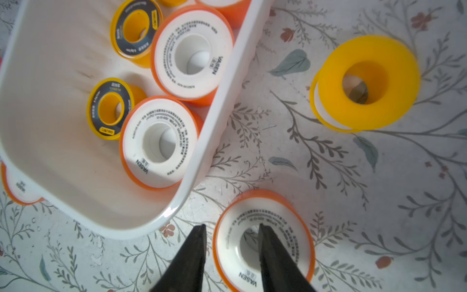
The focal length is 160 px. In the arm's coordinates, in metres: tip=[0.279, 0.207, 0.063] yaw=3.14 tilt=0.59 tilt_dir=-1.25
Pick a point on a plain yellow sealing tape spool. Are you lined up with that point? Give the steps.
Plain yellow sealing tape spool: pixel (373, 58)
Going straight down, the gripper lands at: (238, 221)
Error right in the image ≈ 0.089 m
Error up in the image ≈ 0.104 m
Image right, in the arm's axes = (cos(yaw), sin(yaw)) = (cos(3.14), sin(3.14)) = (-1.000, 0.002)
Image up, in the arm's axes = (-sin(yaw), cos(yaw)) = (-0.002, -1.000)
Move = error right * image right + error up * image up = 0.089 * (-1.000, 0.002) + 0.104 * (-0.002, -1.000) = (-0.089, -0.104) m
Target = tip + move = (0.279, 0.207) + (-0.089, -0.104) = (0.190, 0.103) m
Length of the move = sqrt((-0.089)^2 + (-0.104)^2) = 0.137 m
Lined up (within 0.02 m)? 0.137 >= 0.02, so no
